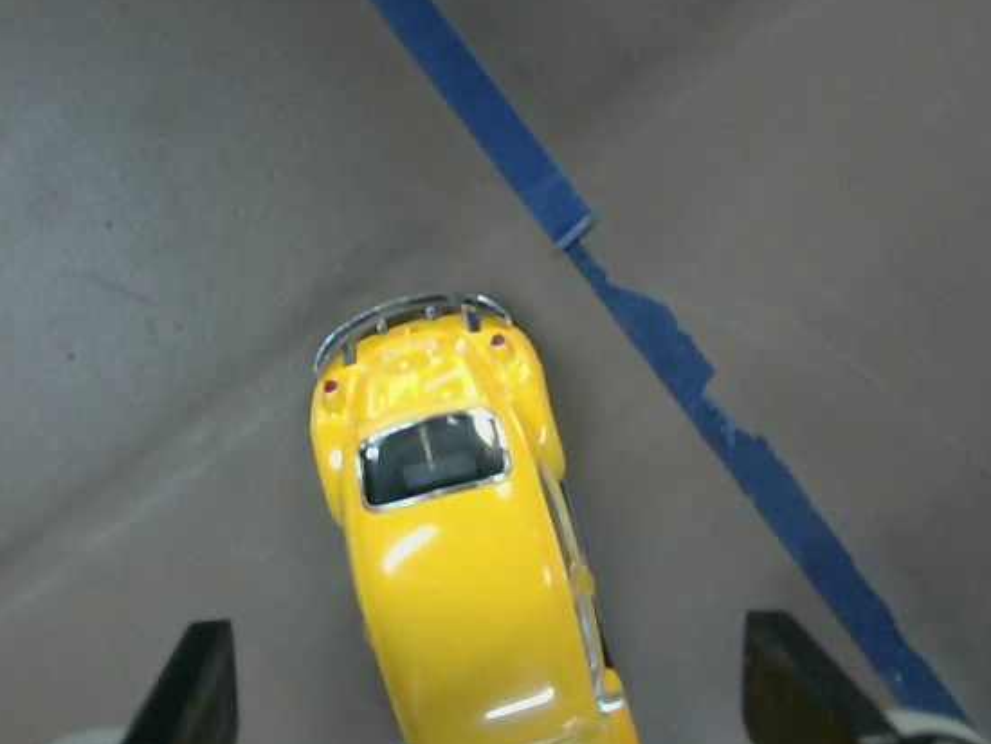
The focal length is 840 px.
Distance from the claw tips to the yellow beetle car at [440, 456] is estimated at 3.8 centimetres.
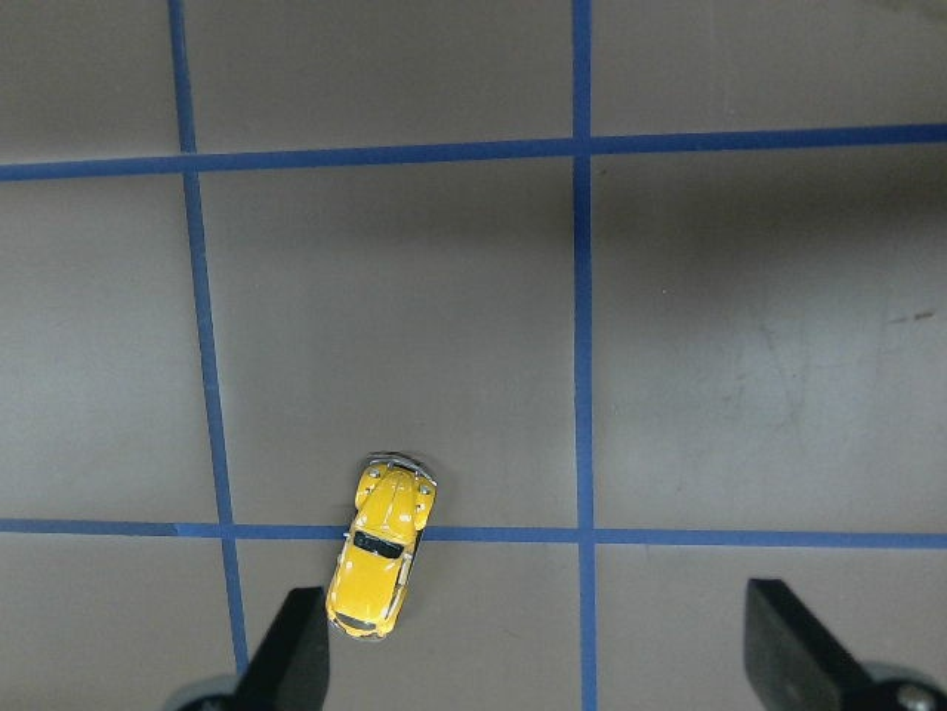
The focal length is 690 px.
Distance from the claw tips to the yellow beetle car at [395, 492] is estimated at 26.9 centimetres.
